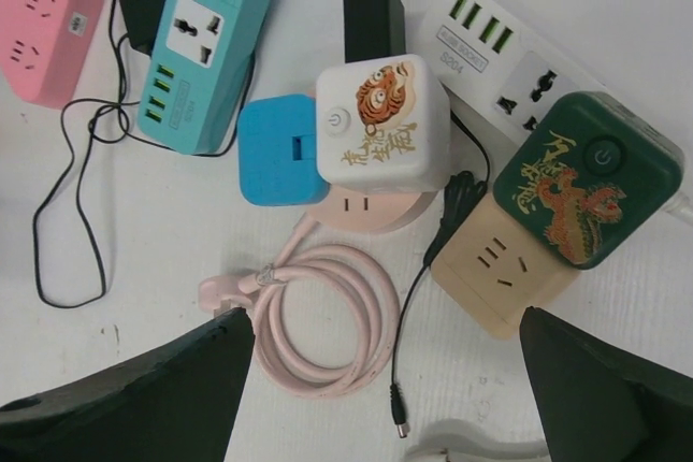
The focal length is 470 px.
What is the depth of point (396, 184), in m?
0.230
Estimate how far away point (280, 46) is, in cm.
32.3
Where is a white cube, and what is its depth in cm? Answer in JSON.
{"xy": [383, 106], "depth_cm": 21.2}
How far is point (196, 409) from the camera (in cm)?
10.6
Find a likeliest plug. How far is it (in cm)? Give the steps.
Position in the image: (282, 182)
Opposite edges: (269, 99), (287, 204)
Apparent size = sqrt((287 - 269)^2 + (204 - 99)^2) = 107 px
Physical size: about 6.4 cm
Distance from the camera = focal length * physical size / apparent size = 470 * 6.4 / 107 = 28.1 cm
